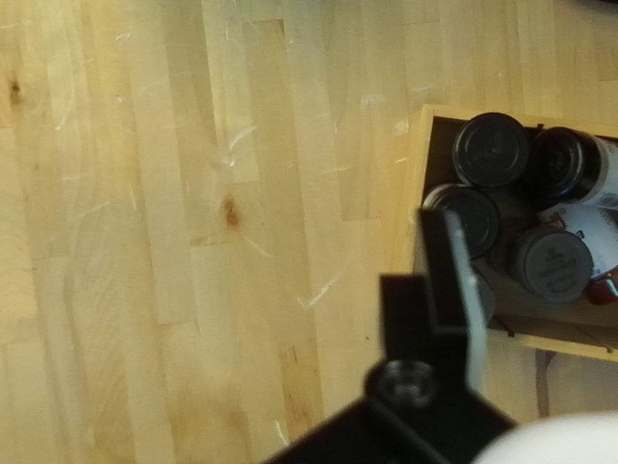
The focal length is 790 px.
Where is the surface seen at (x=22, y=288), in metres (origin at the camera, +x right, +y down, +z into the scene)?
(-0.206, 0.041, 0.584)

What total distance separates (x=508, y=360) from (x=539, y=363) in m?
0.02

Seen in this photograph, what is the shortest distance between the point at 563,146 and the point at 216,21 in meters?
0.26

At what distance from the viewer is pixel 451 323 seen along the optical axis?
123 mm

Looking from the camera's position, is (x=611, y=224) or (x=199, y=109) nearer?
(x=611, y=224)

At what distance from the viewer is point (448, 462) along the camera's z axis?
0.10 meters

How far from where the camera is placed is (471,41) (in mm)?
565

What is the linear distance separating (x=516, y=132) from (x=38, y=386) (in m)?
0.39

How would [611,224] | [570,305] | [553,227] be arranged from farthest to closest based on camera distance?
1. [570,305]
2. [611,224]
3. [553,227]

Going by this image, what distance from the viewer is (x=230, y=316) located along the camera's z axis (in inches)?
23.00

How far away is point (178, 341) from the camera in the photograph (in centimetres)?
58.6

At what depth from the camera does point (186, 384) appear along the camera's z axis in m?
0.59

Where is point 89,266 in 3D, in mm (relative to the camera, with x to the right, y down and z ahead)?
(-158, 25, 582)

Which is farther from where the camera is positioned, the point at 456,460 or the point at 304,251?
the point at 304,251

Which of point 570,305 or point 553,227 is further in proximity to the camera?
point 570,305

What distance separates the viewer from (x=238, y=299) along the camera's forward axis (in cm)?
58.3

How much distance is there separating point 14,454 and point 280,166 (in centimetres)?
28.8

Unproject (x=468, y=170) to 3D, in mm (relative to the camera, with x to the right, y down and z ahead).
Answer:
(94, -36, 455)

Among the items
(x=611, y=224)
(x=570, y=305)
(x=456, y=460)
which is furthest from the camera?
(x=570, y=305)

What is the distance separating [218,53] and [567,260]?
0.28 meters

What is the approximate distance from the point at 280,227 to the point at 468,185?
0.519 feet

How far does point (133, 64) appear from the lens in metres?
0.57

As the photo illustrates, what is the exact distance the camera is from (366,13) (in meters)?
0.56
